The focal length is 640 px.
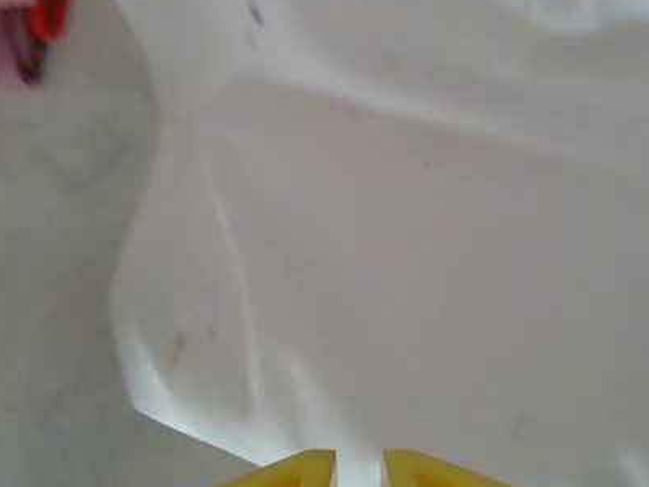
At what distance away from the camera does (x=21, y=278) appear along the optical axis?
15.92 inches

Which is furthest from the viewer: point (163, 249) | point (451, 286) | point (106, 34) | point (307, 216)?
point (106, 34)

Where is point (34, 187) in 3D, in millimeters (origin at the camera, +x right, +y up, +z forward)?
(-179, 35, 400)

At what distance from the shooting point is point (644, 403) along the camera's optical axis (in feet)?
0.612

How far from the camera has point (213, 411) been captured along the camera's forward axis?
24.7 cm

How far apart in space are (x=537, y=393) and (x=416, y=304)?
0.053 m

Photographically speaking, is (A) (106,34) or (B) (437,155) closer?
(B) (437,155)

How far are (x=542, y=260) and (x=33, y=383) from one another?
31.9cm

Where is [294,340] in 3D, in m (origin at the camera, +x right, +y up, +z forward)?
(-0.011, -0.036, 0.237)

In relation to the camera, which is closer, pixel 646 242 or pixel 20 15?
pixel 646 242

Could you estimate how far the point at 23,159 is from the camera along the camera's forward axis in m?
0.410

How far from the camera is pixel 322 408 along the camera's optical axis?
226mm

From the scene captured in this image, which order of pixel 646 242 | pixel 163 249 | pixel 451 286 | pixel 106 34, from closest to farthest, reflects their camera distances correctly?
1. pixel 646 242
2. pixel 451 286
3. pixel 163 249
4. pixel 106 34

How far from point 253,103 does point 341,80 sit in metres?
0.041

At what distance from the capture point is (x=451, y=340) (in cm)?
22.5

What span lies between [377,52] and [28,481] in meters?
0.327

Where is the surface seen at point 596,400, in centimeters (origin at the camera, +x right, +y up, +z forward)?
(8.5, -4.9, 19.5)

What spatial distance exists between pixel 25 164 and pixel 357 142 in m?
0.257

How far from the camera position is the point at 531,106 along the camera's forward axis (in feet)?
0.696

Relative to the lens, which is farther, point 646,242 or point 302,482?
point 646,242

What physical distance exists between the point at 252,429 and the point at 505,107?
14.6cm

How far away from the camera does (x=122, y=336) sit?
11.78 inches

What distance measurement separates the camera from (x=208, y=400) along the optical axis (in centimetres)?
25.1
